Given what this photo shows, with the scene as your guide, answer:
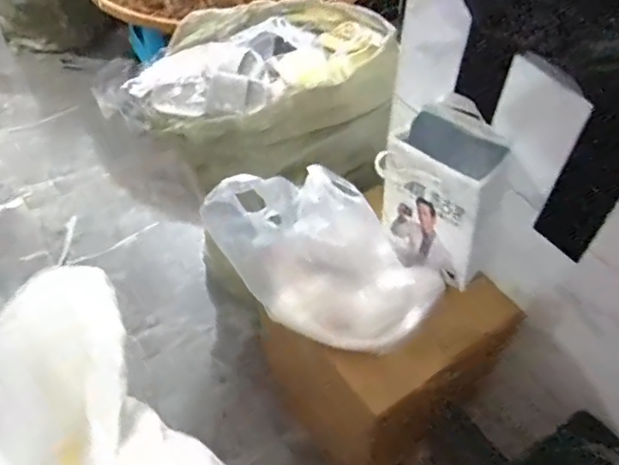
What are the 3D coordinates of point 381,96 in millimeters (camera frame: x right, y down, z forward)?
(190, -356, 1418)

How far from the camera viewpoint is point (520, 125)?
0.972 metres

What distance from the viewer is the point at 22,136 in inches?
98.91

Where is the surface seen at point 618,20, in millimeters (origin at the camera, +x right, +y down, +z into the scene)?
(380, -261, 664)

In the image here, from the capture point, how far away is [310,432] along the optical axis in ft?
5.915

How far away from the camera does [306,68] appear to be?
1492 millimetres

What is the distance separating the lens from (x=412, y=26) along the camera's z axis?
1.105 m

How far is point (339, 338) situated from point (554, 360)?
48.6 cm

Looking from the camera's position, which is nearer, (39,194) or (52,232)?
(52,232)

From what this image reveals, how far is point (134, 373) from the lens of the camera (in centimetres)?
173.1

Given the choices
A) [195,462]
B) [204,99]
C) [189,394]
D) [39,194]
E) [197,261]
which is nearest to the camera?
[195,462]

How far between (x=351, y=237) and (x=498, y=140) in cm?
34.5

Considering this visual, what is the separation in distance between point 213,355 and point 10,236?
1.045 m

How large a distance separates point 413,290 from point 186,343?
3.201 ft

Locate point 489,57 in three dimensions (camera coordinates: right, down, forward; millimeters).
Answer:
(313, -304, 939)

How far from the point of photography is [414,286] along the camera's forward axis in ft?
3.598

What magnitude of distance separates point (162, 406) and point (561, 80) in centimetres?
143.3

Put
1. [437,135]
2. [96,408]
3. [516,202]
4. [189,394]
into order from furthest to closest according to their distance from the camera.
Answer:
1. [189,394]
2. [437,135]
3. [516,202]
4. [96,408]

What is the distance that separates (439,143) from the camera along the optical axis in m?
1.215

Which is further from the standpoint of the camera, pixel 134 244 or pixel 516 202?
pixel 134 244

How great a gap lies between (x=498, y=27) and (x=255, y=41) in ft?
2.439

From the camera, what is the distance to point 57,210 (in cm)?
223.5

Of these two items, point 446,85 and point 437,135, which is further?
point 437,135
